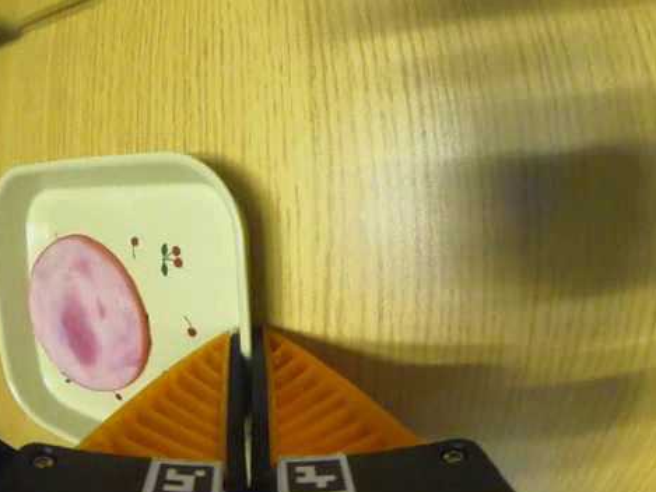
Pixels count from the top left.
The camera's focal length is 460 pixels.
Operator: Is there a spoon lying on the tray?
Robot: No, there isn't.
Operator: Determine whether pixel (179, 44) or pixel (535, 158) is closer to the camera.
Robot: pixel (535, 158)
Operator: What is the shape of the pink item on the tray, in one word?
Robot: Oval
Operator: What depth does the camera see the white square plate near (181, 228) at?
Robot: 15.4 centimetres
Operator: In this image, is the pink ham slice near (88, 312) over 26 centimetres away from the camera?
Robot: no
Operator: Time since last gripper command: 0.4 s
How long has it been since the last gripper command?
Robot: It has been 0.4 seconds since the last gripper command.
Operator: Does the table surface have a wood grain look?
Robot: Yes, it does.
